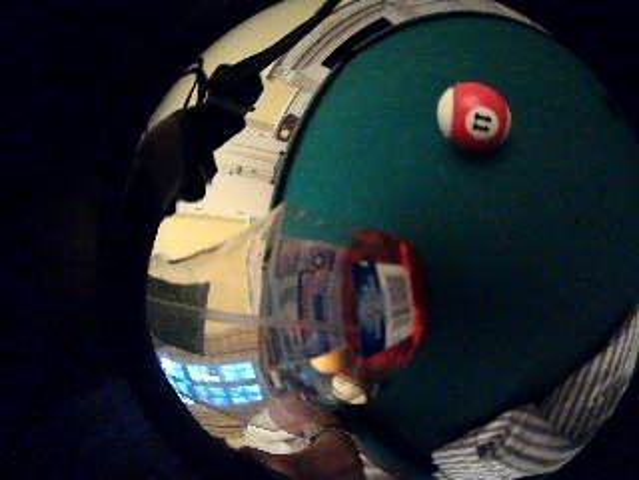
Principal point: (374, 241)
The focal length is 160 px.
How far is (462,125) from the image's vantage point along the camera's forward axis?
0.083 m

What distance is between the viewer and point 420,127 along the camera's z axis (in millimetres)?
159

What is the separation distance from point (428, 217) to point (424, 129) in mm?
109

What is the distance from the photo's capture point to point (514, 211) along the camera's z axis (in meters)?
0.092

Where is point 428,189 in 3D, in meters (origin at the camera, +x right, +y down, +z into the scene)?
(0.052, -0.052, 0.149)

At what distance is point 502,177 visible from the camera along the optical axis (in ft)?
0.324

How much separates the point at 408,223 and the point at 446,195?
0.047 meters

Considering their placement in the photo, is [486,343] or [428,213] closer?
[486,343]

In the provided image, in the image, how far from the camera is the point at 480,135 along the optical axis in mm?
82

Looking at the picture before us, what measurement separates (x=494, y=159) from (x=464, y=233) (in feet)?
0.235

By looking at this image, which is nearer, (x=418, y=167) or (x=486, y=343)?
(x=486, y=343)

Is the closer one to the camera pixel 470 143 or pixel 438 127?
pixel 470 143

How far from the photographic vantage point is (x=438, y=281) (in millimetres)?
134

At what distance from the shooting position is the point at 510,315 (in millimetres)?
86

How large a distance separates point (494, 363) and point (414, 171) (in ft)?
0.652

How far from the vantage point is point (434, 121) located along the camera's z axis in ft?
0.475

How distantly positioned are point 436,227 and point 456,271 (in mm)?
43

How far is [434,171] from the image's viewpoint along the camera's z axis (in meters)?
0.145

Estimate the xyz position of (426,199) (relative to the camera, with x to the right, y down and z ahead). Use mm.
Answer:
(50, -42, 150)

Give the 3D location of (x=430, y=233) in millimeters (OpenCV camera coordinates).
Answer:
(50, -8, 144)

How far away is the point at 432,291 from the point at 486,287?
1.90 inches
